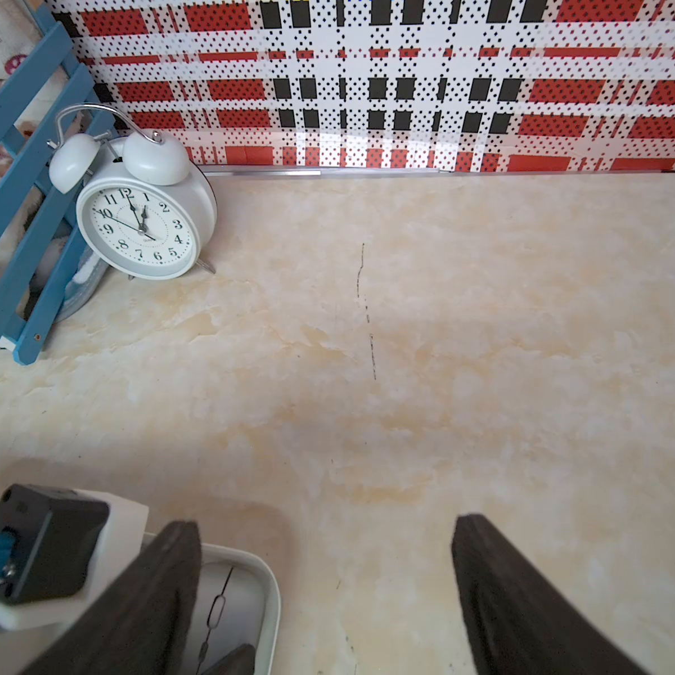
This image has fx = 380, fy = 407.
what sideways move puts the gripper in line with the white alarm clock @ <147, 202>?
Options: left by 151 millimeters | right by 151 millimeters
left by 151 millimeters
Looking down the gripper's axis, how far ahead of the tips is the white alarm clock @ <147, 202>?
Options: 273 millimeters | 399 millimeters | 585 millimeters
273 millimeters
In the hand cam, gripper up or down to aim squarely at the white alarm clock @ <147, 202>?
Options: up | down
up
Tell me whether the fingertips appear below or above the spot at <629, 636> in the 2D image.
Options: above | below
above
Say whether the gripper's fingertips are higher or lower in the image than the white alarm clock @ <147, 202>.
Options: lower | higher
lower
